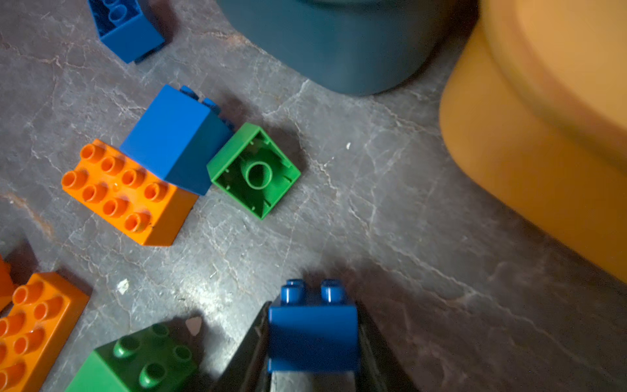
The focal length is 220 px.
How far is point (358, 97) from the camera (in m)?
0.132
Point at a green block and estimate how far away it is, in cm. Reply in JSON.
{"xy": [251, 169], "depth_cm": 11.1}
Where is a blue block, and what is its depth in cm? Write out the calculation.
Position in the image: (314, 340)
Opposite edges: (269, 325), (357, 325)
Apparent size = 357 - 269 = 88 px
True size ~ 3.1 cm
Depth = focal length * true size / apparent size = 220 * 3.1 / 88 = 7.8 cm
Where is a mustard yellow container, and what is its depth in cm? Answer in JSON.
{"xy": [534, 105], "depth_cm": 5.5}
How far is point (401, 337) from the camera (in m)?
0.101
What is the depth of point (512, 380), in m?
0.093
